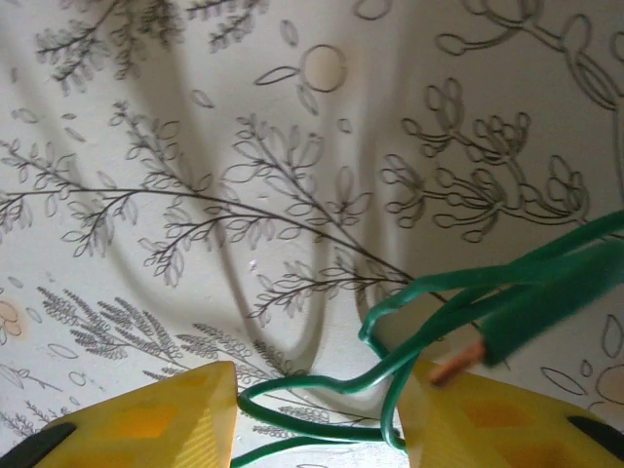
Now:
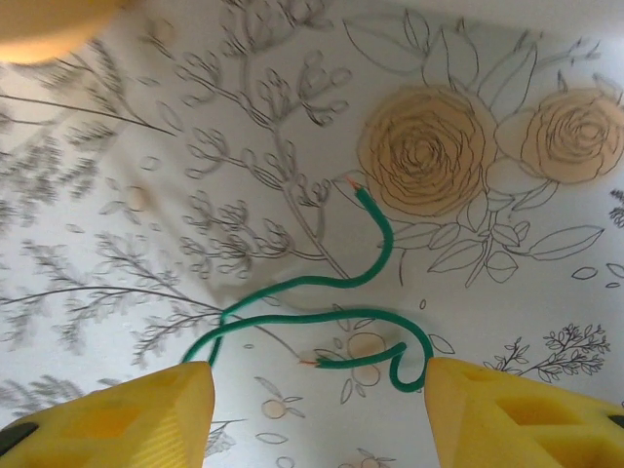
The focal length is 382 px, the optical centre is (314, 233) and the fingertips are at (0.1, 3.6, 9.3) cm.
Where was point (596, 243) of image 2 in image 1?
out of view
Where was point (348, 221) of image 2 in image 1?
out of view
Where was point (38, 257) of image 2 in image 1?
[136, 134]
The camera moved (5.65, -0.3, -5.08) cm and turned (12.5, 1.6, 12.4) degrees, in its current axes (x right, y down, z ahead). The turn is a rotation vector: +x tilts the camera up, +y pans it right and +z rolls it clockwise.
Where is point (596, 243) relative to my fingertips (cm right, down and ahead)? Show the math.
In image 1: out of view, so can't triangulate
Depth by eye ≈ 11.0 cm
Right of the camera = (x - centre x) · depth / focal length = (596 - 314) · 11.0 / 382 = 8.1 cm
Down from the camera = (y - centre y) · depth / focal length = (243 - 233) · 11.0 / 382 = 0.3 cm
From the fingertips = (right, down, depth) - fingertips = (8.1, 0.3, 11.0) - (0.1, 3.6, 9.3) = (8.0, -3.3, 1.7) cm
Is that point where the fingertips would close? no
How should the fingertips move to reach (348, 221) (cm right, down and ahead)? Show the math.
In image 1: out of view, so can't triangulate
Depth by eye ≈ 12.1 cm
Right of the camera = (x - centre x) · depth / focal length = (348 - 314) · 12.1 / 382 = 1.1 cm
Down from the camera = (y - centre y) · depth / focal length = (221 - 233) · 12.1 / 382 = -0.4 cm
From the fingertips = (right, down, depth) - fingertips = (1.1, -0.4, 12.1) - (0.1, 3.6, 9.3) = (1.0, -4.0, 2.8) cm
Is that point where the fingertips would close? no
